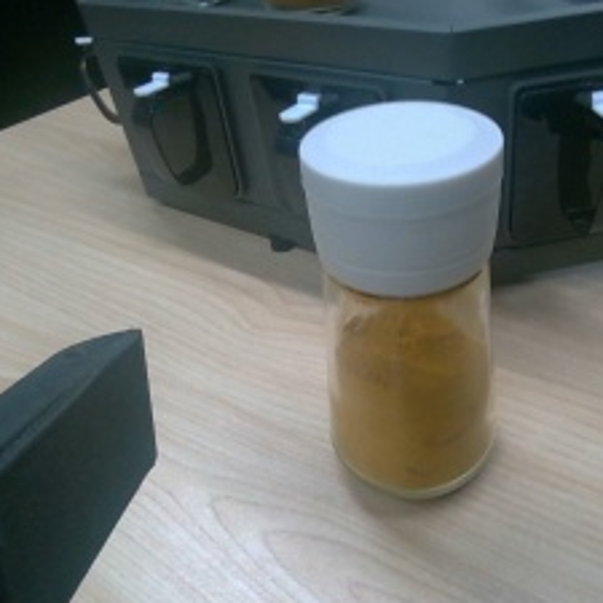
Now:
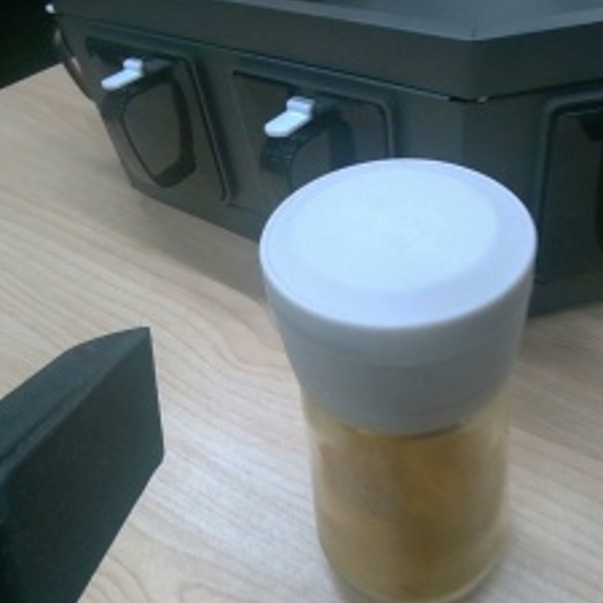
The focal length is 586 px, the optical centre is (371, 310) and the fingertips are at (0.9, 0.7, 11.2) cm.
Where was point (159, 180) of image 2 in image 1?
[179, 179]
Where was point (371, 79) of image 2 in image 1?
[368, 72]
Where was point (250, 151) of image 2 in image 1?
[262, 147]
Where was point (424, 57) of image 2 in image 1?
[412, 48]
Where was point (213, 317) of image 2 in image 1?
[227, 296]
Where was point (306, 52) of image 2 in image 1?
[314, 53]
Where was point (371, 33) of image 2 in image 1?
[367, 33]
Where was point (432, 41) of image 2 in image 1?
[418, 36]
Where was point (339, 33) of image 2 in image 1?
[341, 35]
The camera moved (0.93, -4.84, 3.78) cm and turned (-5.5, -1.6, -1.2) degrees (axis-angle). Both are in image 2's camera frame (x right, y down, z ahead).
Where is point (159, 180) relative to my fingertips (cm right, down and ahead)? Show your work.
In image 1: (179, 179)
Lens distortion: small
Corrected for the turn = (179, 179) rotated by (5.5, 1.6, 1.2) degrees = (196, 116)
Parallax in y = 116 - 180 = -64 px
Pixels from centre = 116 - 310 = -194 px
Depth = (focal length · move down - pixels from centre · move ahead) / parallax = (586 · (-4.84) - (-194) · 3.78) / (-64) = (-2836.24 - (-733.32)) / (-64) = -2102.92 / (-64) = 32.9 cm
Right of the camera = (x - centre x) · depth / focal length = (159 - 371) · 32.9 / 586 = -11.9 cm
Down from the camera = (y - centre y) · depth / focal length = (180 - 310) · 32.9 / 586 = -7.3 cm
From the fingertips = (right, down, depth) - fingertips = (-11.9, -7.3, 32.9) - (0.9, 0.7, 11.2) = (-12.8, -8.0, 21.7) cm
Between the fingers? no
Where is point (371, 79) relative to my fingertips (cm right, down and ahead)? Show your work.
In image 1: (368, 72)
Lens distortion: small
Corrected for the turn = (368, 72) rotated by (5.5, 1.6, 1.2) degrees = (390, 4)
Parallax in y = 4 - 79 = -75 px
Pixels from centre = 4 - 310 = -306 px
Depth = (focal length · move down - pixels from centre · move ahead) / parallax = (586 · (-4.84) - (-306) · 3.78) / (-75) = (-2836.24 - (-1156.68)) / (-75) = -1679.56 / (-75) = 22.4 cm
Right of the camera = (x - centre x) · depth / focal length = (371 - 371) · 22.4 / 586 = 0.0 cm
Down from the camera = (y - centre y) · depth / focal length = (79 - 310) · 22.4 / 586 = -8.8 cm
From the fingertips = (right, down, depth) - fingertips = (0.0, -8.8, 22.4) - (0.9, 0.7, 11.2) = (-0.9, -9.5, 11.2) cm
Between the fingers? no
